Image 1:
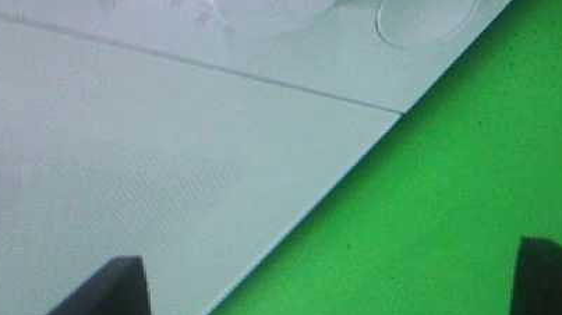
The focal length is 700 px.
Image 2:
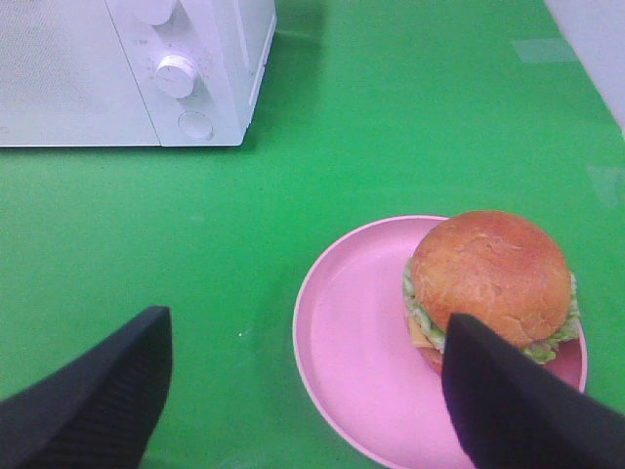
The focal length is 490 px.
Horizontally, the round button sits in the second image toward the left.
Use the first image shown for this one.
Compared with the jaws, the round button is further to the right in the image.
